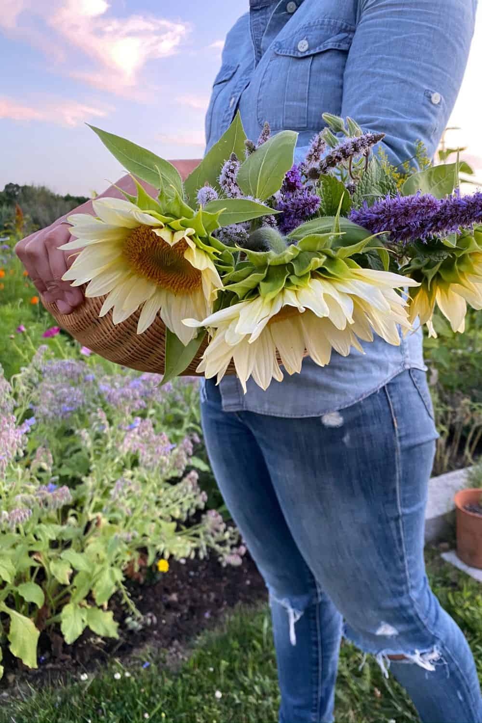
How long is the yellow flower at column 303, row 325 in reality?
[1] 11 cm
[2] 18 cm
[2] 18 cm
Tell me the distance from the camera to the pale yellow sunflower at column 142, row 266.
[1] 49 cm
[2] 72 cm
[2] 72 cm
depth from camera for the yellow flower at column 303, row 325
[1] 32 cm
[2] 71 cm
[2] 71 cm
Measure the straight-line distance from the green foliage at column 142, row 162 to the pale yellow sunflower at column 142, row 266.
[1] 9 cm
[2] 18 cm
[1] 9 cm
